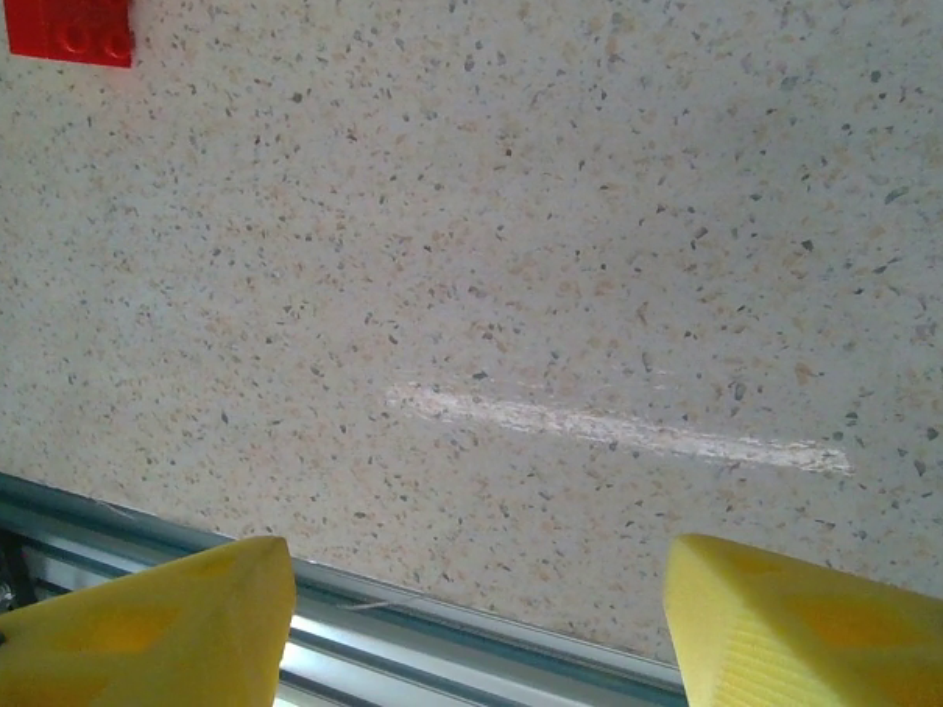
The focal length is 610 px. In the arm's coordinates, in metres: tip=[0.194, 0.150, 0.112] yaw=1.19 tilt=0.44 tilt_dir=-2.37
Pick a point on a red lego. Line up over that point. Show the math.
Red lego: pixel (66, 5)
Where the gripper would land: (612, 363)
Error right in the picture ≈ -0.180 m
Error up in the picture ≈ 0.112 m
Picture right, in the arm's axes = (cos(yaw), sin(yaw)) = (cos(1.19), sin(1.19)) = (0.372, 0.928)
Picture up, in the arm's axes = (-sin(yaw), cos(yaw)) = (-0.928, 0.372)
Move = error right × picture right + error up × picture up = -0.180 × (0.372, 0.928) + 0.112 × (-0.928, 0.372) = (-0.171, -0.125) m
New position = tip + move = (0.194, 0.150) + (-0.171, -0.125) = (0.023, 0.025) m
Distance to move = √((-0.171)² + (-0.125)²) = 0.212 m
Lined up already (within 0.02 m)? 0.212 ≥ 0.02, so no
